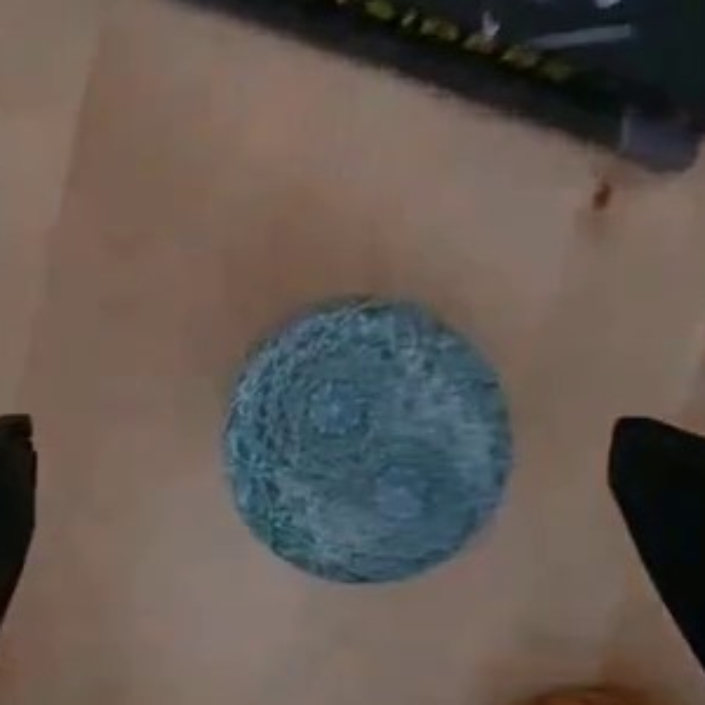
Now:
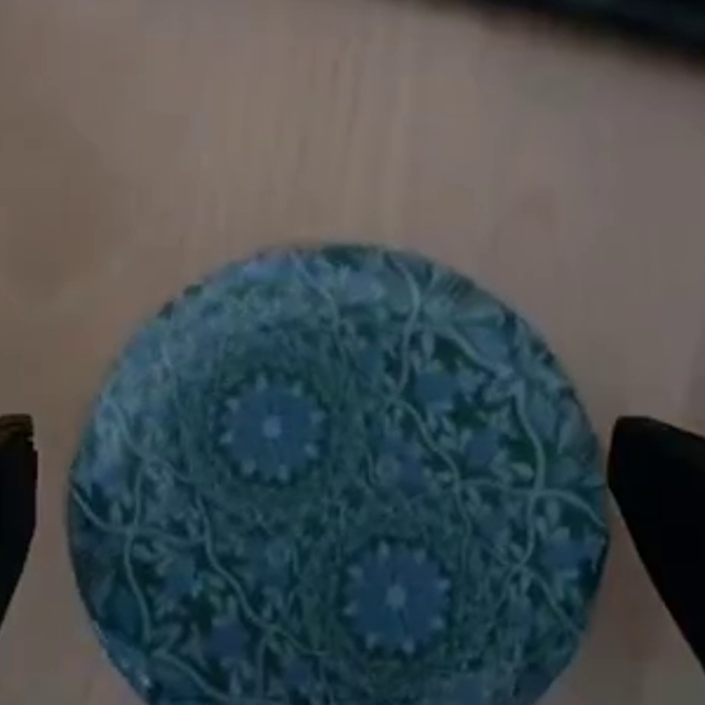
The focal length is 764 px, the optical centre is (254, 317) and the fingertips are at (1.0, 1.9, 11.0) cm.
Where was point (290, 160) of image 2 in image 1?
[300, 178]
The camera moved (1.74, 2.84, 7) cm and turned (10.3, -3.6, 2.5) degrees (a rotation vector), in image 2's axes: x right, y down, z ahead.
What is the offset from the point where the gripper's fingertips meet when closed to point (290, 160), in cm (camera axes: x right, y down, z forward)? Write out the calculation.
Match in image 1: (300, 178)
Lens distortion: small
With the camera's turn undone = (300, 178) rotated by (-10.3, 3.6, -2.5) degrees = (344, 314)
Shift in y = 314 - 160 = 154 px
Pixels from centre = 314 - 317 = -3 px
Depth = (focal length * move down - pixels from centre * move ahead) / shift = (764 * 2.84 - (-3) * 7) / 154 = (2169.76 - (-21)) / 154 = 2190.76 / 154 = 14.2 cm
Right of the camera = (x - centre x) * depth / focal length = (290 - 254) * 14.2 / 764 = 0.7 cm
Down from the camera = (y - centre y) * depth / focal length = (160 - 317) * 14.2 / 764 = -2.9 cm
From the fingertips = (right, down, depth) - fingertips = (0.7, -2.9, 14.2) - (1.0, 1.9, 11.0) = (-0.3, -4.8, 3.2) cm
Would closing now pinch that exact spot? no
